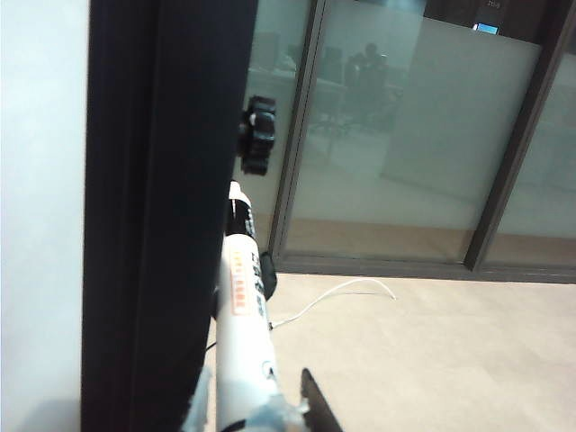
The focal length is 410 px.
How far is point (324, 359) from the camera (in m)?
1.417
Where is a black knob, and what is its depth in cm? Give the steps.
Pixel: (256, 123)
Edges: (253, 173), (260, 96)
Span in the image = sqrt((260 - 253)**2 + (173 - 96)**2) = 77 px
Physical span ~ 2.1 cm
Depth = focal length * physical span / span in the image = 410 * 2.1 / 77 = 11.2 cm
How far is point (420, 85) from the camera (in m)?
1.654
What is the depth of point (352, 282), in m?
1.922
